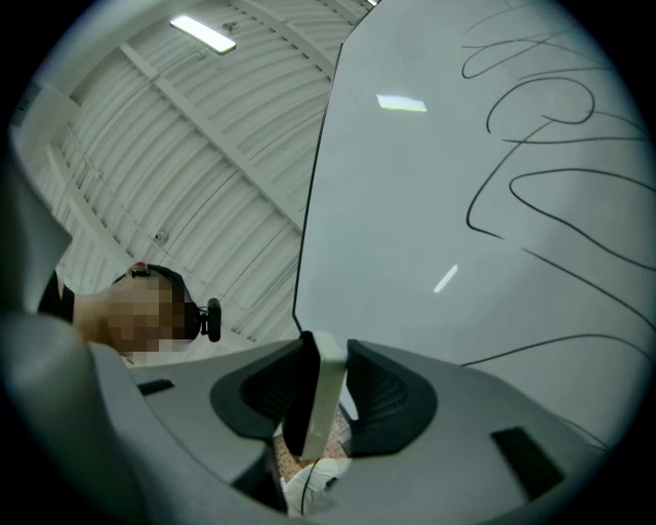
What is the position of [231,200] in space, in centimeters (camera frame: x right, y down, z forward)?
(-92.6, -58.7, 130.7)

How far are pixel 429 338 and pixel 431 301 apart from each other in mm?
34

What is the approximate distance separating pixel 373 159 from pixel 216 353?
8.006ft

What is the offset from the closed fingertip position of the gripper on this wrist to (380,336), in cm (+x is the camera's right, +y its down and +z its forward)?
(7.3, 3.9, 6.4)

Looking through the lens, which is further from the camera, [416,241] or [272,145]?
[272,145]

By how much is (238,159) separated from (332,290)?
1447 millimetres

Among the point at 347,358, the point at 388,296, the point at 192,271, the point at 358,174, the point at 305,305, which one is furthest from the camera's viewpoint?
the point at 192,271

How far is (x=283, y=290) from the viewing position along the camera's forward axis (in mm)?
1776

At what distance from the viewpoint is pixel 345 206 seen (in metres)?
0.260

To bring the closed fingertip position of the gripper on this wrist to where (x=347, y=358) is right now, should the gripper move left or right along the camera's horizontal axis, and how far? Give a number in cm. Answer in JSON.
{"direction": "right", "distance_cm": 2.2}

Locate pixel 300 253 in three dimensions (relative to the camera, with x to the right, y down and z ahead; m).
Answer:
(-0.080, -0.022, 0.477)

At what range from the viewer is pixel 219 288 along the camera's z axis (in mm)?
1457

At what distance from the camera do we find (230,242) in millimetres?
1404

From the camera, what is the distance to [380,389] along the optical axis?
0.210 ft

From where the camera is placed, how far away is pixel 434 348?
0.111 m

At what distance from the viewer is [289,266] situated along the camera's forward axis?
5.695ft

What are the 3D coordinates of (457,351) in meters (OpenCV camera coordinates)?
(0.107, 0.074, 0.092)

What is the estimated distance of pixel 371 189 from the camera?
0.201m

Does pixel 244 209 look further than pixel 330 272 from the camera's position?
Yes

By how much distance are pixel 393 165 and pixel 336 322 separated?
0.256 m

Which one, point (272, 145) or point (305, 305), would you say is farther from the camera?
point (272, 145)

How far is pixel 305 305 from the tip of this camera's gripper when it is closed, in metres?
0.318

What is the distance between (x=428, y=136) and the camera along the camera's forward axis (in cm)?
11.8

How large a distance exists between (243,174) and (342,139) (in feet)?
4.276

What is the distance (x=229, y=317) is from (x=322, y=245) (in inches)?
71.10

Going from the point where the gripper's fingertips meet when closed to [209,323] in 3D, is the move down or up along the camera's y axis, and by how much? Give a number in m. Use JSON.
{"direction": "down", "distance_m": 0.085}

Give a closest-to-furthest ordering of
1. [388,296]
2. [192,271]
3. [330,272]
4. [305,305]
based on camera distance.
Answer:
[388,296] < [330,272] < [305,305] < [192,271]
